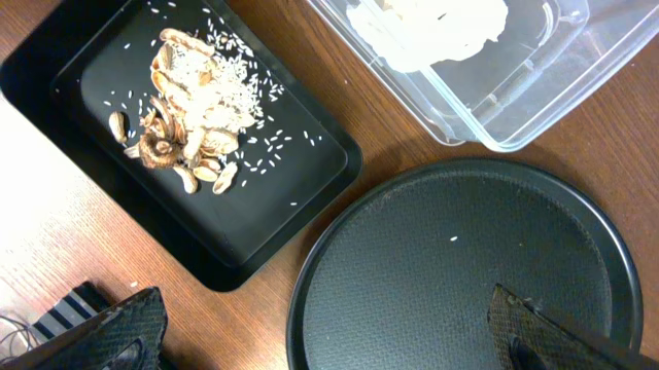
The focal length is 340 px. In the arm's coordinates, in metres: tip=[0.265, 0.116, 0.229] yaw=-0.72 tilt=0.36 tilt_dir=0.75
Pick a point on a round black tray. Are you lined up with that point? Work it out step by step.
Round black tray: pixel (475, 224)
Spot straight below the gripper: (320, 197)
Offset right in the picture ≈ 0.160 m
Offset up in the picture ≈ -0.027 m
Picture right, in the arm's axes = (cos(yaw), sin(yaw)) = (cos(-0.72), sin(-0.72)) = (0.752, -0.659)
Picture up, in the arm's axes = (-sin(yaw), cos(yaw)) = (0.659, 0.752)
Move = offset right · picture right + offset up · picture up = 0.160 · (0.752, -0.659) + (-0.027) · (0.659, 0.752) = (0.103, -0.126) m
Target = tip + move = (0.265, 0.116) + (0.103, -0.126) = (0.368, -0.010) m
Distance to move = √(0.103² + (-0.126)²) = 0.163 m
Lined up (within 0.02 m)? 0.163 ≥ 0.02, so no
